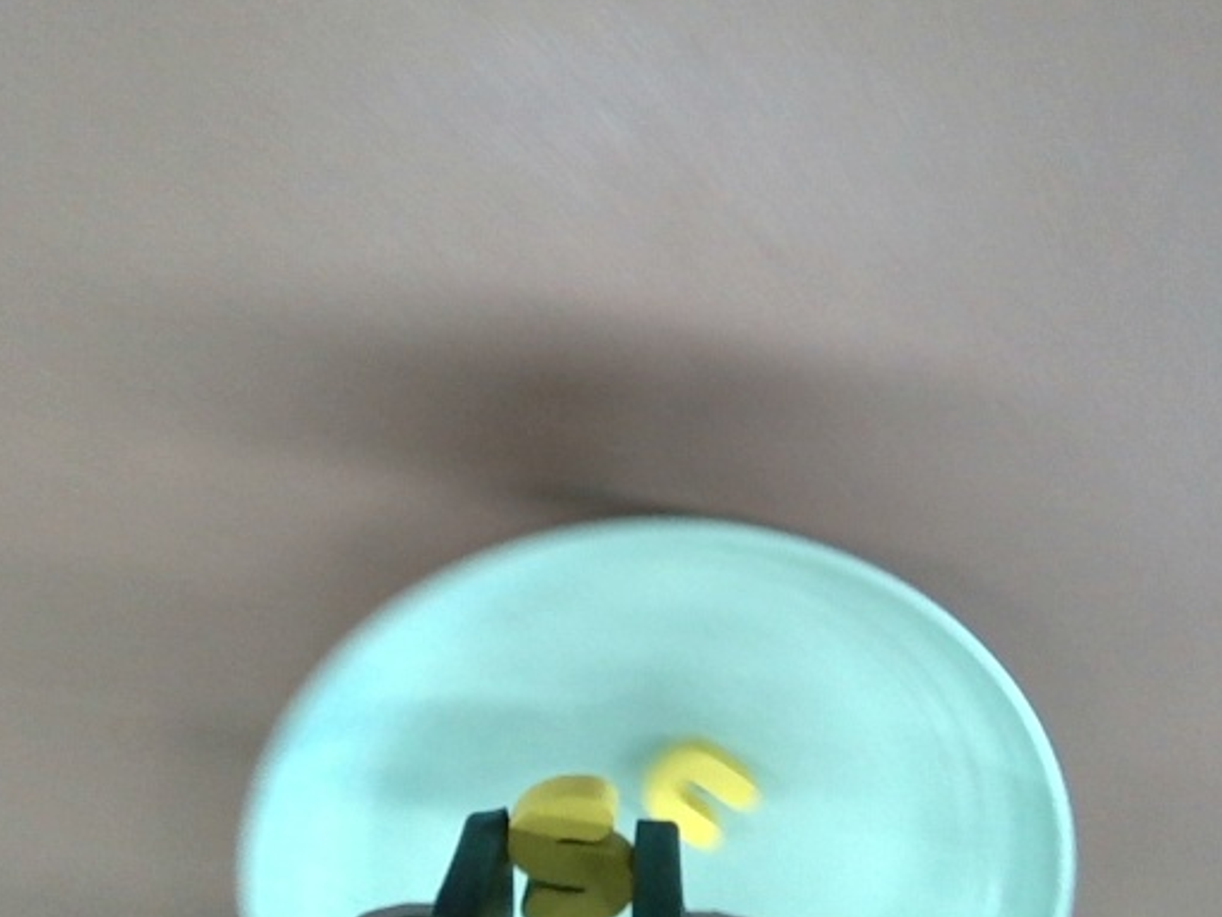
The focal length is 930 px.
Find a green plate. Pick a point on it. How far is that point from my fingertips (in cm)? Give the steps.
Where the fingertips would meet: pixel (577, 875), depth ≈ 16.4 cm
Green plate: pixel (905, 834), depth ≈ 23.8 cm
Ahead = object depth − fingertip depth = 23.8 − 16.4 = 7.4 cm
Right of the fingertips ≈ 8.0 cm
Down from the fingertips ≈ 1.7 cm
Total distance = √(ahead² + right² + down²) = √(7.4² + 8.0² + 1.7²) = 11.0 cm
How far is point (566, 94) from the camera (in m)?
0.193
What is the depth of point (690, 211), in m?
0.200
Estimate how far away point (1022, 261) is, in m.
0.204
